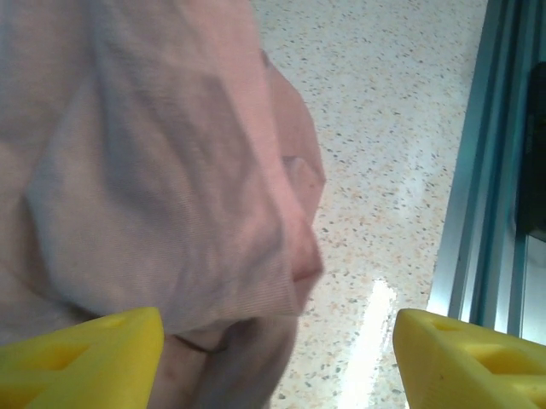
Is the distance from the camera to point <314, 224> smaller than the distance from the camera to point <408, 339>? No
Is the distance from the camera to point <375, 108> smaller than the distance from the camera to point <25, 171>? No
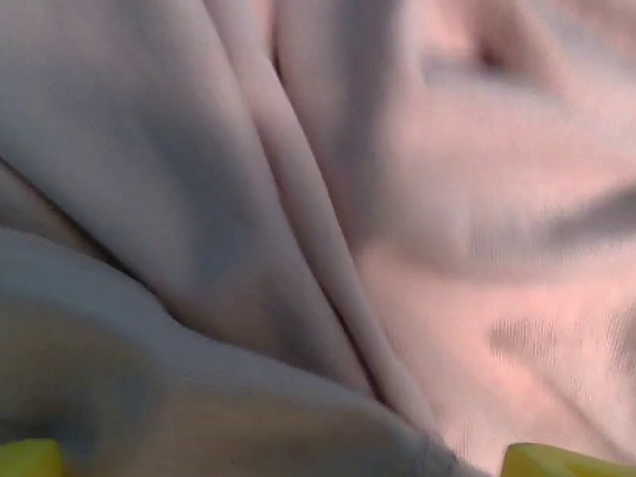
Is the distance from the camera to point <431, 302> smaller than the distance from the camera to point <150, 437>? No
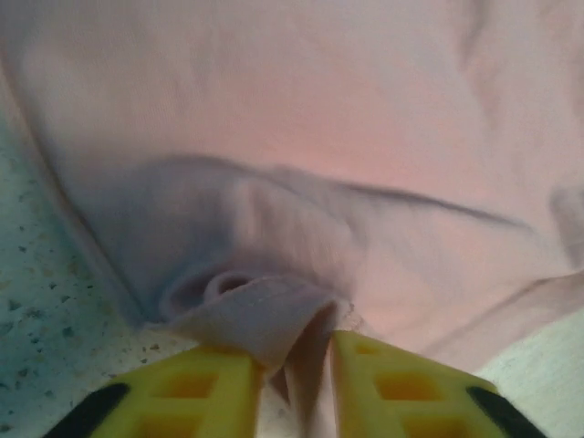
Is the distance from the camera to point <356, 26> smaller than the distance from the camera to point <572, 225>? Yes
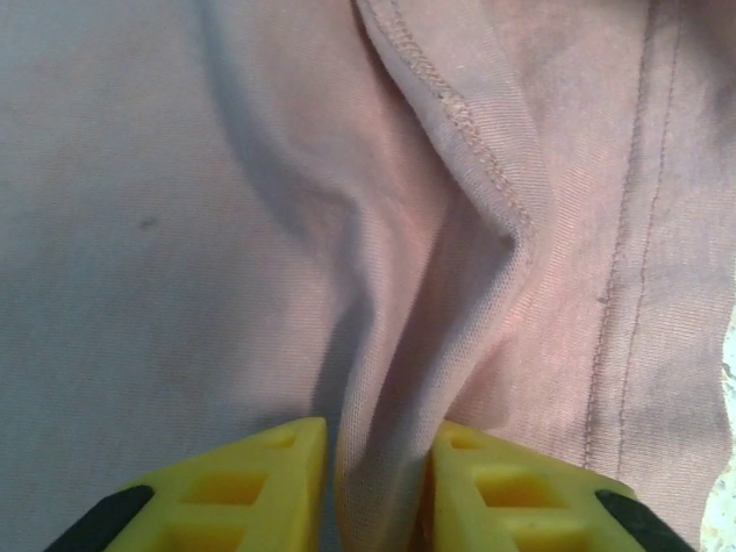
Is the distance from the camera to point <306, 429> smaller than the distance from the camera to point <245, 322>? Yes
